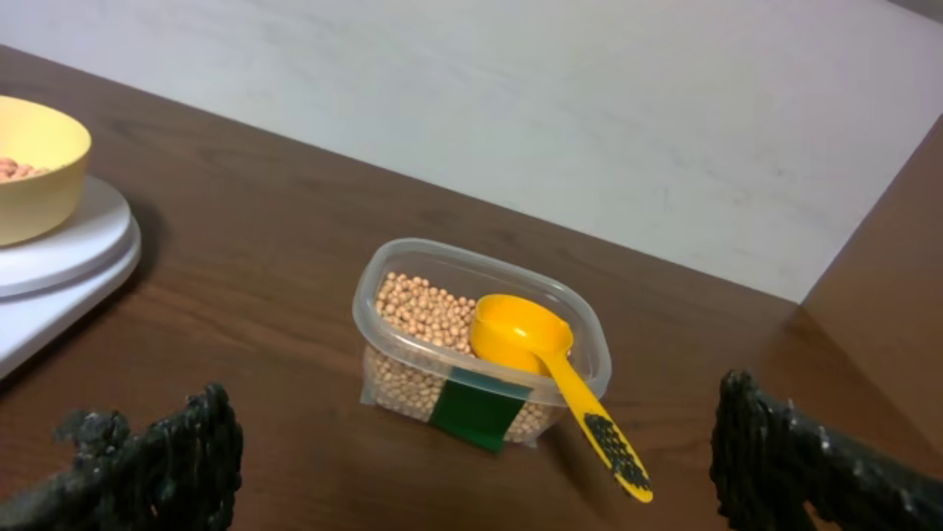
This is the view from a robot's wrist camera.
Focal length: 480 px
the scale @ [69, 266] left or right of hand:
Left
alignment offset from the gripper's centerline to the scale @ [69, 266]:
22 cm to the left; 4 cm down
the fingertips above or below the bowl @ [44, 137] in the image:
Below
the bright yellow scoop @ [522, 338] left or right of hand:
Right
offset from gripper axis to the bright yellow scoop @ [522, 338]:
3 cm to the right; 9 cm down
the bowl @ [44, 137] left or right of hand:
Left
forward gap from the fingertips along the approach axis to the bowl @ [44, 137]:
23 cm
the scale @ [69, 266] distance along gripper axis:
17 cm
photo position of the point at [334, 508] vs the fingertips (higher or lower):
Lower
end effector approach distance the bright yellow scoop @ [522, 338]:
17 cm
